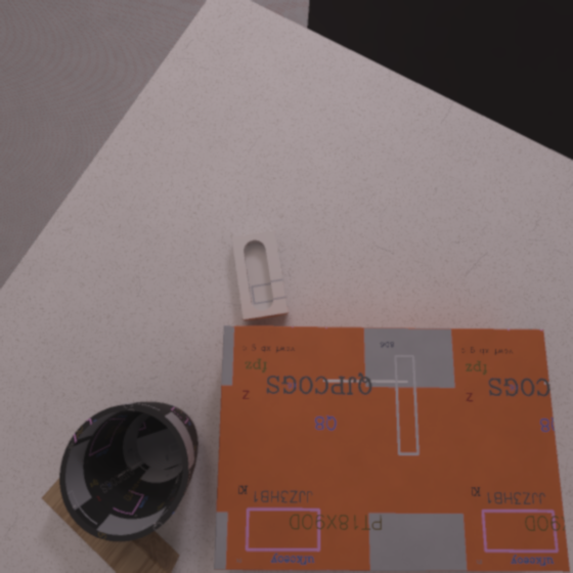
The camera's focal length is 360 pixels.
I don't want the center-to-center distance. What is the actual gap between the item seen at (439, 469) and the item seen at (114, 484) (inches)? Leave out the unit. 0.6
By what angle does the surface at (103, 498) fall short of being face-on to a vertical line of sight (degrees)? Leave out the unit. 83
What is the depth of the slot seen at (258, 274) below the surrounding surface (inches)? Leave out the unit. 0.4
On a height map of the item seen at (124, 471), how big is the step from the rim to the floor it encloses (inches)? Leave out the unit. 3.1
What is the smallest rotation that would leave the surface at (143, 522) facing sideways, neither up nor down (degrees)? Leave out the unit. 3
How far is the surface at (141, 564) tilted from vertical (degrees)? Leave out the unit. 90
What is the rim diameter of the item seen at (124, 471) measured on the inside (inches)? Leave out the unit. 2.8
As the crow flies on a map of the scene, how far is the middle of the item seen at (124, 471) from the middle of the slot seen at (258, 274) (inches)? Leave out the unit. 6.2
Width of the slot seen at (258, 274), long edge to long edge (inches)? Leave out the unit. 0.8
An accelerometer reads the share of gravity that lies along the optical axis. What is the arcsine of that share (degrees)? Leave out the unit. 80
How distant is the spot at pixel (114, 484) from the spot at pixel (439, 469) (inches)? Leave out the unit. 9.2
